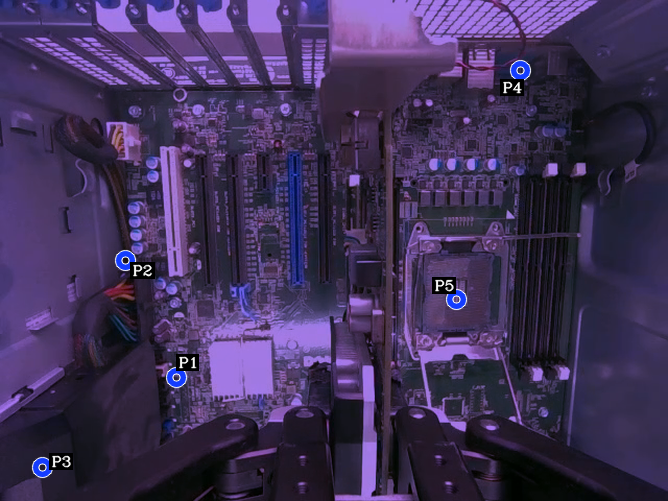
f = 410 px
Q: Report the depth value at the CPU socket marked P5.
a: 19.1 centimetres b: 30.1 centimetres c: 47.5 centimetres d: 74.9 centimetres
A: b: 30.1 centimetres
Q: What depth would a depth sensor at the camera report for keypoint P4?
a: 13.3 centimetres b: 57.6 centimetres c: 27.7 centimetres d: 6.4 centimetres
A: c: 27.7 centimetres
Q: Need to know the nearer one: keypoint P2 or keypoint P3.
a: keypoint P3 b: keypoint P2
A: a: keypoint P3
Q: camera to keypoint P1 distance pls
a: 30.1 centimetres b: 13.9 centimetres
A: a: 30.1 centimetres
